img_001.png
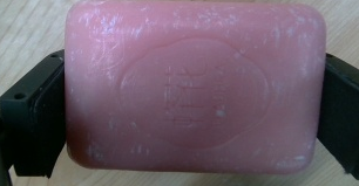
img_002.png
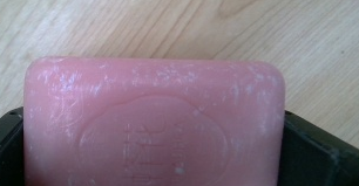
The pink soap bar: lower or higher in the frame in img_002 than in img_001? lower
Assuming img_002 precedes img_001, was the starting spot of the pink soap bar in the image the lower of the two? yes
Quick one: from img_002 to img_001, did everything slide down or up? up
